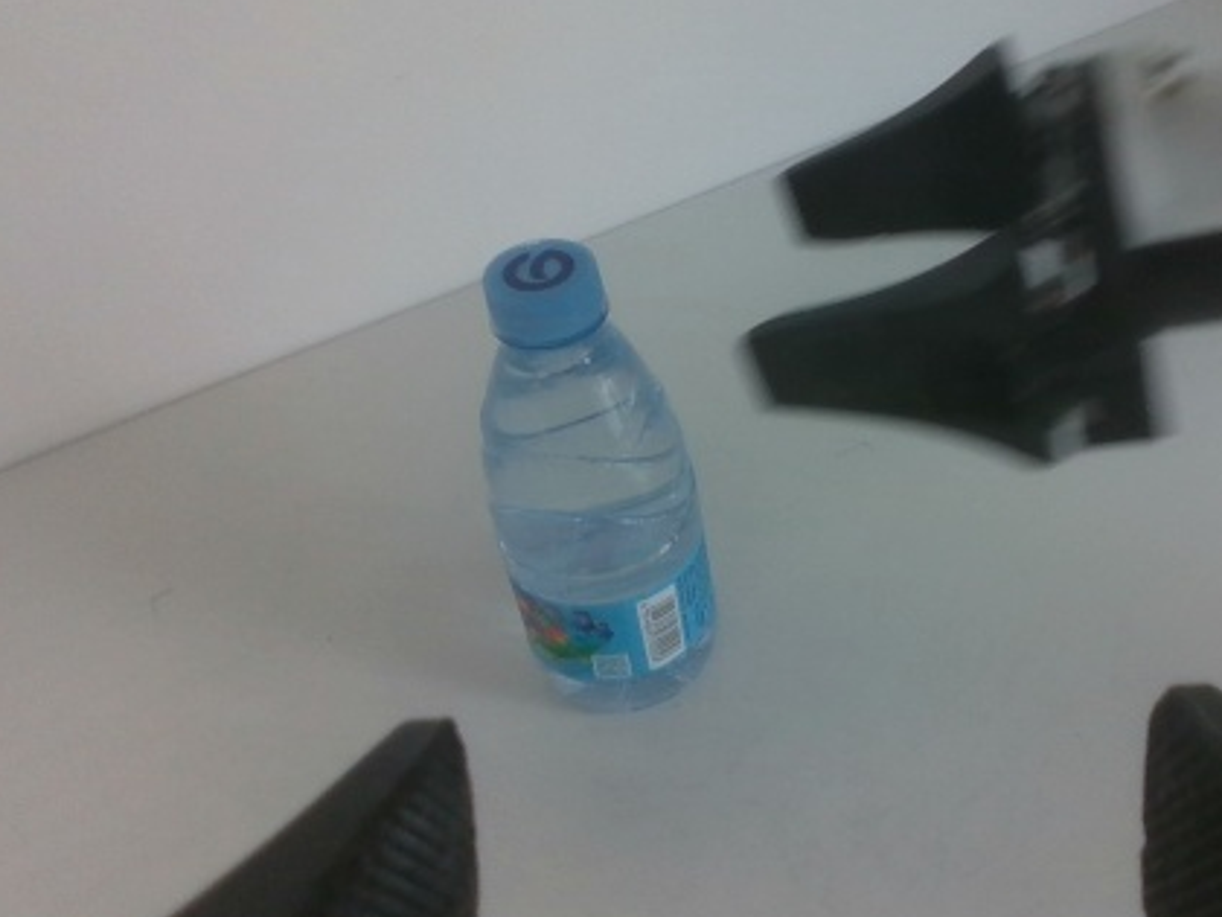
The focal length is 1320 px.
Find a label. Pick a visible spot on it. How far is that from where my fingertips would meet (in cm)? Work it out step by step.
Where the fingertips would meet: at (820, 805), depth ≈ 11.9 cm
Label: at (597, 638), depth ≈ 41.0 cm
Forward = object depth - fingertip depth = 41.0 - 11.9 = 29.1 cm
Right of the fingertips ≈ -5.9 cm
Down from the fingertips ≈ 2.4 cm
Total distance = √(forward² + right² + down²) = √(29.1² + (-5.9)² + 2.4²) = 29.8 cm
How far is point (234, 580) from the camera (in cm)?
50.5
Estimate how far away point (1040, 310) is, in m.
0.270
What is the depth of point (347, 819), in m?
0.096
